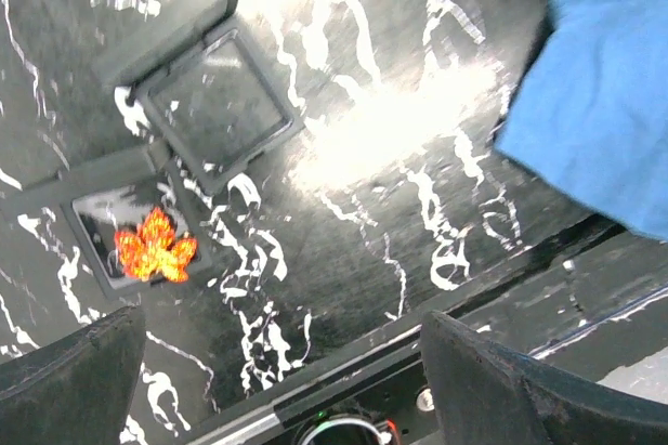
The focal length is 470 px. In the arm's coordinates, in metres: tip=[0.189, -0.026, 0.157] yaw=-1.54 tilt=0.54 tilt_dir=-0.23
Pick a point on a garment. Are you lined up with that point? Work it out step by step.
Garment: pixel (629, 125)
Where the gripper would land: (246, 208)
Error right in the picture ~ 0.248 m
Error up in the picture ~ 0.048 m
Picture right, in the arm's axes = (cos(yaw), sin(yaw)) = (cos(-1.54), sin(-1.54)) = (0.031, -1.000)
Picture up, in the arm's axes = (-sin(yaw), cos(yaw)) = (1.000, 0.031)
Move = error right * picture right + error up * picture up = 0.248 * (0.031, -1.000) + 0.048 * (1.000, 0.031) = (0.056, -0.247) m
New position = tip + move = (0.189, -0.026) + (0.056, -0.247) = (0.245, -0.273) m
Length of the move = sqrt(0.056**2 + (-0.247)**2) = 0.253 m
Lined up (within 0.02 m)? 0.253 >= 0.02, so no
